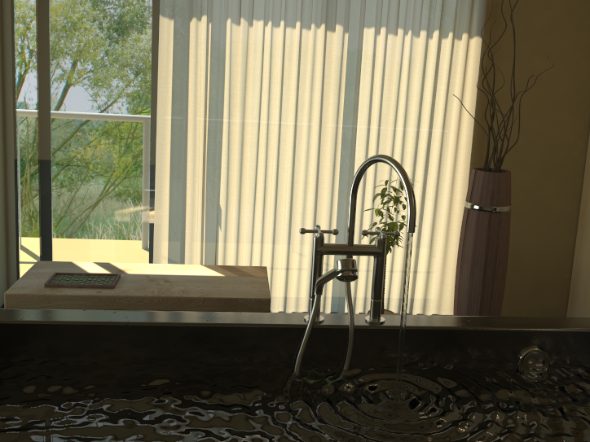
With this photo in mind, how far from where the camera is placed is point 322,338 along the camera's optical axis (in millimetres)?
1882

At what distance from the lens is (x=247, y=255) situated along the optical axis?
408cm

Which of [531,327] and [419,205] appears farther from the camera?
[419,205]

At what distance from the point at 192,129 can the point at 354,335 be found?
7.50 ft

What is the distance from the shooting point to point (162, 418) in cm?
160

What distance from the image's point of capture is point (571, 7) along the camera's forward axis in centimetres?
394

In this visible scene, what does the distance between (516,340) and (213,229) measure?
2.36 m

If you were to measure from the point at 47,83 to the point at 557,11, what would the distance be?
2843 millimetres

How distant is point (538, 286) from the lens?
428 centimetres

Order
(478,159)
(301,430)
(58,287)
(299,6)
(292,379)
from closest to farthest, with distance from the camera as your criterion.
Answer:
(301,430), (292,379), (58,287), (299,6), (478,159)

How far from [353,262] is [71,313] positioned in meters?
0.75

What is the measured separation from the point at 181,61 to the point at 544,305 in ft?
8.36

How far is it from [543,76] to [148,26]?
2217 mm

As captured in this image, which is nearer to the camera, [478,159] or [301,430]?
[301,430]

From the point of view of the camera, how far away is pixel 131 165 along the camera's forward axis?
4124 mm

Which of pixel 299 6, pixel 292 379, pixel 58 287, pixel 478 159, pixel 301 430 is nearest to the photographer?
pixel 301 430

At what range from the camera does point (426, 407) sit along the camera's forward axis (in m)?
1.69

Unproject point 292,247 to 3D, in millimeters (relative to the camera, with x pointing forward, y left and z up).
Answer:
(4063, 15, -146)

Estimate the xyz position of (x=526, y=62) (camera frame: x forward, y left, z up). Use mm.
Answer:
(3988, -1302, 892)

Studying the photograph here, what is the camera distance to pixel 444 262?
417 cm

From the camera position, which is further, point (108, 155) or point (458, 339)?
point (108, 155)

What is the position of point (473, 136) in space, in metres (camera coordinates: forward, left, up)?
(4.05, -1.02, 0.48)

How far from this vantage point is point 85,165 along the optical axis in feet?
13.5
